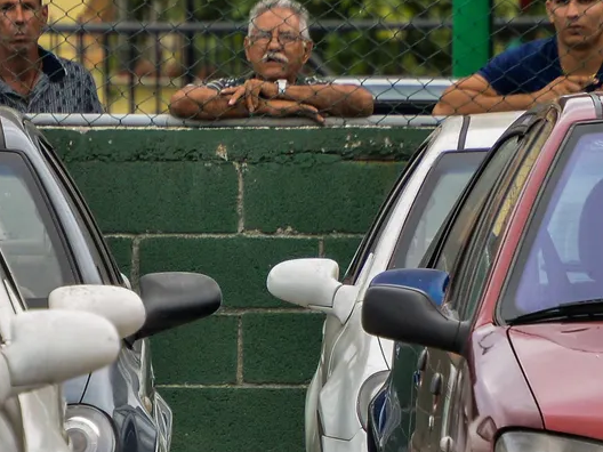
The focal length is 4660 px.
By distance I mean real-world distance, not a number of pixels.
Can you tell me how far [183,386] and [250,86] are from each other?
129cm

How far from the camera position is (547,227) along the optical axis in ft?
34.9

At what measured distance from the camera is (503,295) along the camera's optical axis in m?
10.3

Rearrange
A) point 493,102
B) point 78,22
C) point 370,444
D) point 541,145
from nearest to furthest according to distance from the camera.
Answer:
point 541,145, point 370,444, point 493,102, point 78,22

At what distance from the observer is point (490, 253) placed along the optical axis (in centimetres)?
1080

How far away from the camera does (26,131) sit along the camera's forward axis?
1497 cm

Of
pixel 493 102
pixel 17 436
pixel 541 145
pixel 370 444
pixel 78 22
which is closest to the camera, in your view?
pixel 17 436

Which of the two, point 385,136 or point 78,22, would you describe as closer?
point 385,136

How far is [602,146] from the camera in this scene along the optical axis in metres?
11.0

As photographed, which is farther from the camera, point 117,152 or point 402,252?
point 117,152

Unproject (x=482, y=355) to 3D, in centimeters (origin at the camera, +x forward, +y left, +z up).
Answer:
(987, -38, -27)

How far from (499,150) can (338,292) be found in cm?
208

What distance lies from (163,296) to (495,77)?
585 cm

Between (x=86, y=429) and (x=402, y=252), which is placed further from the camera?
(x=402, y=252)

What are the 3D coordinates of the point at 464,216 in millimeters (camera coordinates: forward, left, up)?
(12687, -443, 26)

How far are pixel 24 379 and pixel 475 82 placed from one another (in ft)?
31.0

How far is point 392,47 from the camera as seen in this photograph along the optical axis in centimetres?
5473

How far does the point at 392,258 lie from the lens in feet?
49.4

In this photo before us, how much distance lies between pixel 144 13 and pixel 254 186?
27.0 meters

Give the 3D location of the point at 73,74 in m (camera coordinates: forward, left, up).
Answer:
(19.76, 0.97, 0.64)

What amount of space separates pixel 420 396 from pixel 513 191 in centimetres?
65

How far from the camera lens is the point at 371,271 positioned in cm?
1511

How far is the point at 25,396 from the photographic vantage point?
966cm
